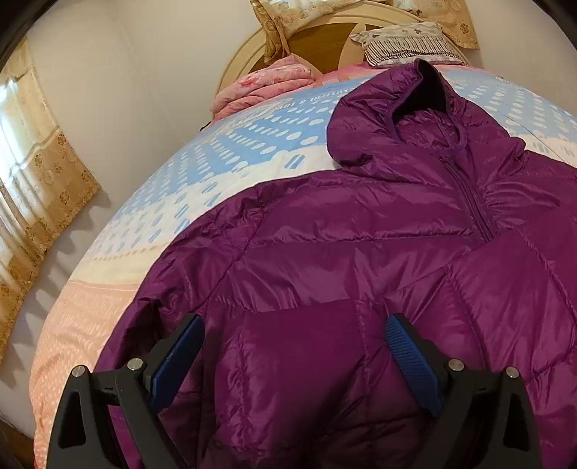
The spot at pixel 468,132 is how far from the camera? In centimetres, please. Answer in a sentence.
The estimated depth of the spot at pixel 468,132 from the camera is 16.1 centimetres.
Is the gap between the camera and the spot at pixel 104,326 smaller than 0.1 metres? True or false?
false
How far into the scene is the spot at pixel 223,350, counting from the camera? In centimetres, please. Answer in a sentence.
Along the camera's viewing axis, the spot at pixel 223,350 is 10.2 centimetres out.
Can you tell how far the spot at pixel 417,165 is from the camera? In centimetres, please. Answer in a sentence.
The camera sees the spot at pixel 417,165 at a depth of 14.8 centimetres.
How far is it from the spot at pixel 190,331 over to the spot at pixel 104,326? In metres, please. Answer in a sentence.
Going straight from the spot at pixel 190,331 to the spot at pixel 104,326 covers 0.220 metres.
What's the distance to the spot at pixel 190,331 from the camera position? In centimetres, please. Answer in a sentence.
The estimated depth of the spot at pixel 190,331 from the camera is 9.1 centimetres.
